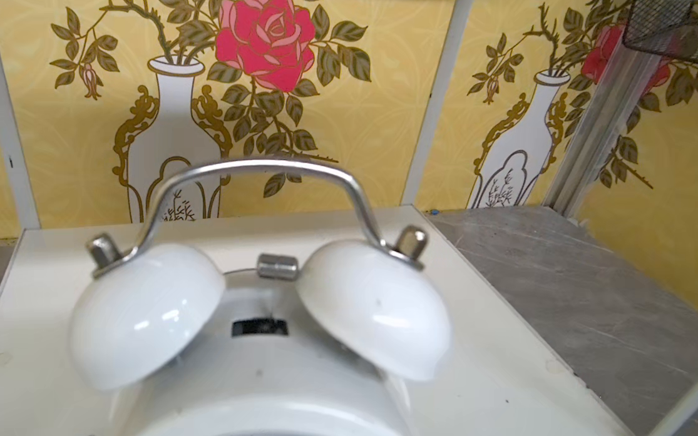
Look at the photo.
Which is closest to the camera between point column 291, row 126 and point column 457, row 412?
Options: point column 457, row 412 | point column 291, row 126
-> point column 457, row 412
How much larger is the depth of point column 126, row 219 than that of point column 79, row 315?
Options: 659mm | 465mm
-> 465mm
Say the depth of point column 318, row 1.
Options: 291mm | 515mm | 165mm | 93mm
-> 515mm
